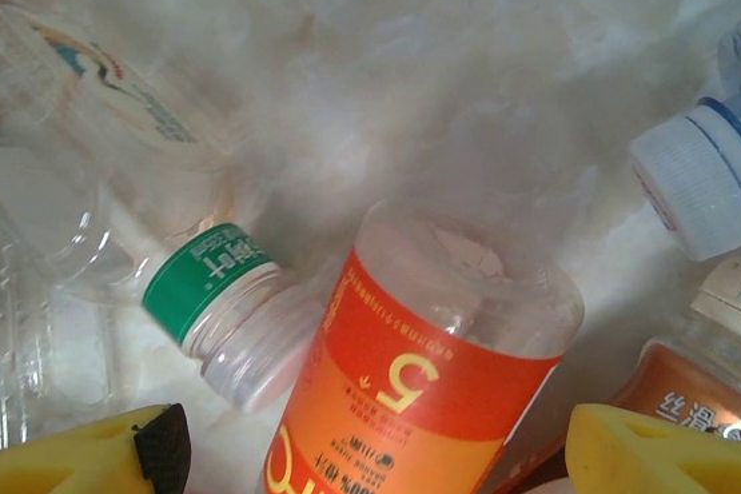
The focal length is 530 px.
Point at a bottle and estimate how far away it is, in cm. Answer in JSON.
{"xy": [446, 327], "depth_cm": 10.6}
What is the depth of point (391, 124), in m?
0.172
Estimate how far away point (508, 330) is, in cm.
10.9
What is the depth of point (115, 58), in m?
0.192
